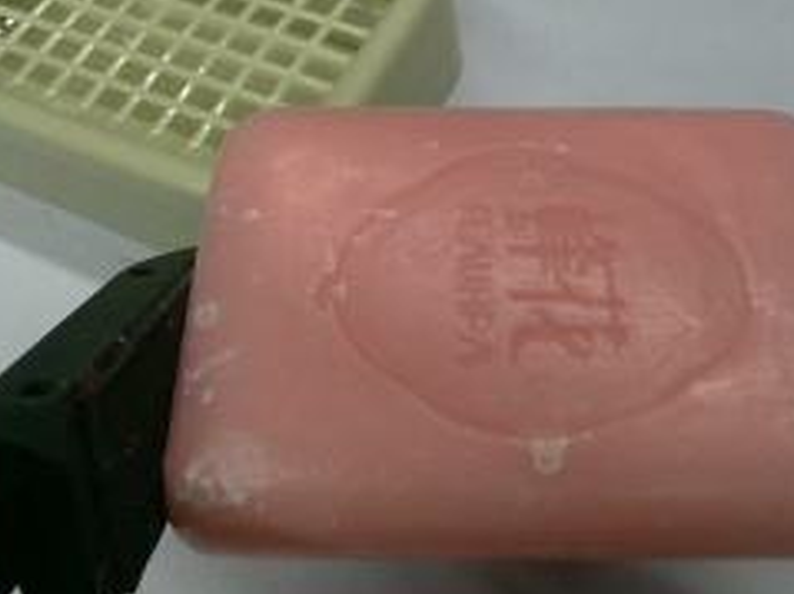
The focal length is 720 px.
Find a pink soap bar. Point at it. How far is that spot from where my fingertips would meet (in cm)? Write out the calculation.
Where the fingertips would meet: at (507, 317), depth: about 11.2 cm
Pink soap bar: at (533, 343), depth: about 7.2 cm
Forward = object depth - fingertip depth = 7.2 - 11.2 = -4.0 cm
Right of the fingertips: about -0.1 cm
Down from the fingertips: about 0.0 cm
Total distance = sqrt(forward^2 + right^2 + down^2) = sqrt((-4.0)^2 + (-0.1)^2 + 0.0^2) = 4.0 cm
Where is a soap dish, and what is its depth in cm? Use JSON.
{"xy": [117, 4], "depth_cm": 17.8}
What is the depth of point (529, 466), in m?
0.068
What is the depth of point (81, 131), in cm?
13.6
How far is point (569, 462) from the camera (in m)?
0.068
